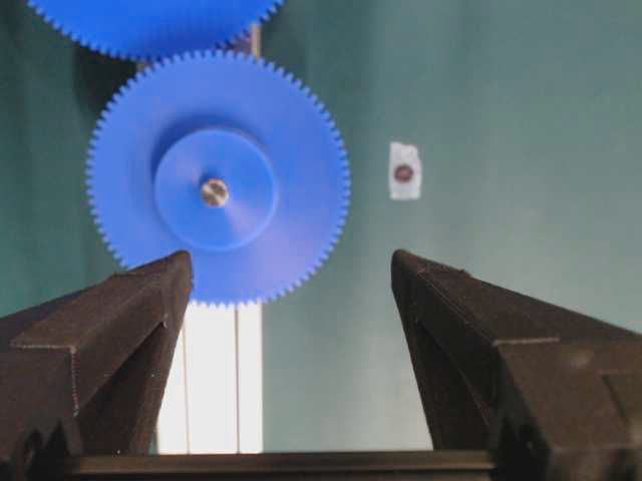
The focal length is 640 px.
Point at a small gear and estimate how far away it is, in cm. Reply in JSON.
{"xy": [217, 162], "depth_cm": 29.5}
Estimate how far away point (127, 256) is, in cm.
31.7
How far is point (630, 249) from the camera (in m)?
0.393
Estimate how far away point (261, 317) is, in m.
0.398
